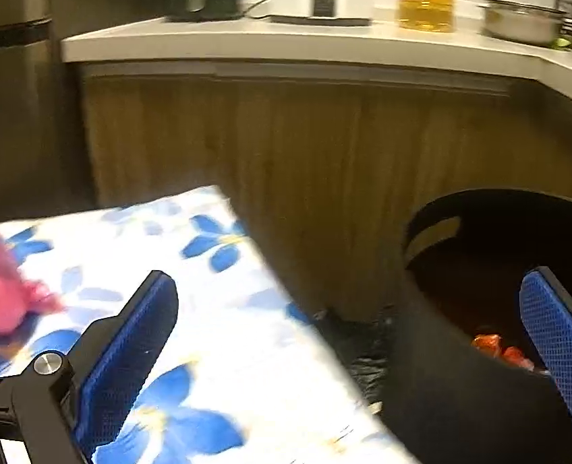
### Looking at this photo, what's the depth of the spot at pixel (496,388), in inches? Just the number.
7.4

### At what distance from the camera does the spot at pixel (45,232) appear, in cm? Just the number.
41.4

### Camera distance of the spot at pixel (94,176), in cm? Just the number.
90.2

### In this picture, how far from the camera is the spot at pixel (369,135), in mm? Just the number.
778

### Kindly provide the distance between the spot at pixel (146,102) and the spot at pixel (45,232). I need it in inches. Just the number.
18.2

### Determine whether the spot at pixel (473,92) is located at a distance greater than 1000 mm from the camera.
No

